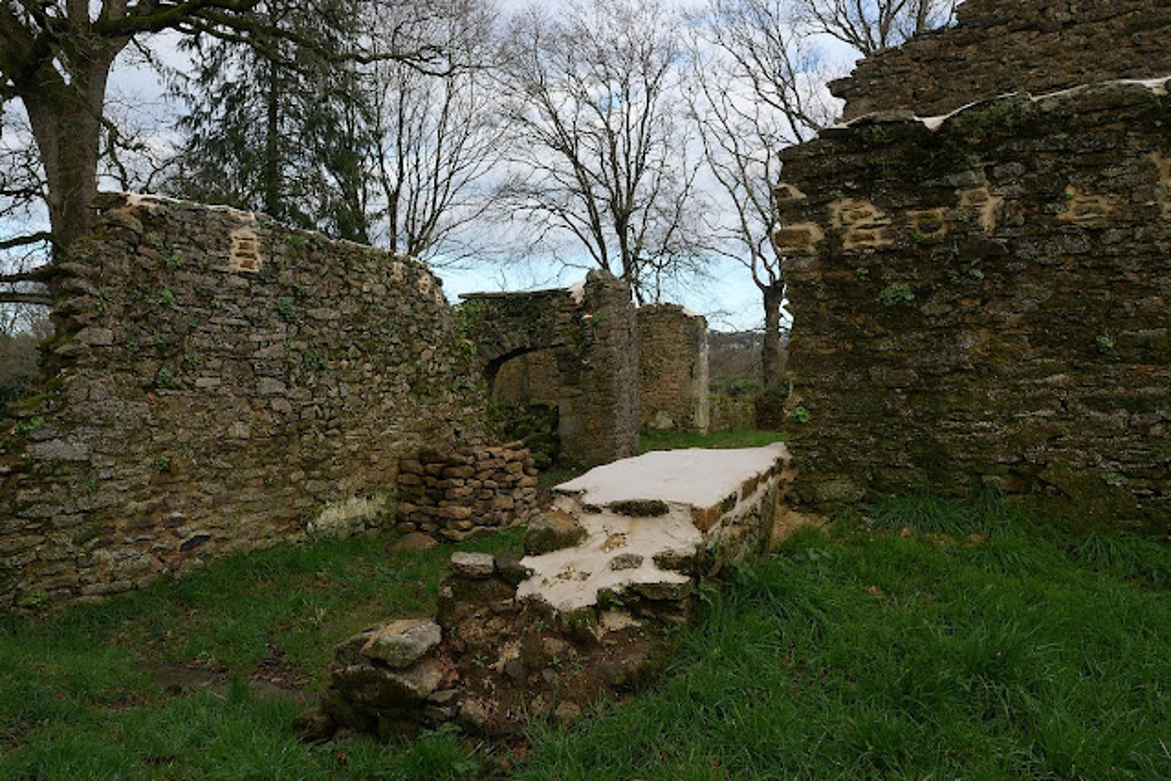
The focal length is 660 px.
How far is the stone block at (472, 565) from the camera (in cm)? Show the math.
Edges: (449, 564), (496, 567)
Actual size ≈ 23.5 cm
Size in pixels = √((496 - 449)² + (567 - 564)²) = 47 px
Depth = focal length · actual size / size in pixels = 660 · 23.5 / 47 = 330.0 cm
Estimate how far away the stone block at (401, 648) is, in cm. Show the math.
Edges: (372, 661), (434, 622)
Actual size ≈ 32.6 cm
Size in pixels = √((434 - 372)² + (661 - 622)²) = 73 px
Depth = focal length · actual size / size in pixels = 660 · 32.6 / 73 = 294.7 cm
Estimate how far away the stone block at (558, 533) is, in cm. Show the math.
Edges: (523, 547), (585, 531)
Actual size ≈ 33.3 cm
Size in pixels = √((585 - 523)² + (547 - 531)²) = 64 px
Depth = focal length · actual size / size in pixels = 660 · 33.3 / 64 = 343.4 cm
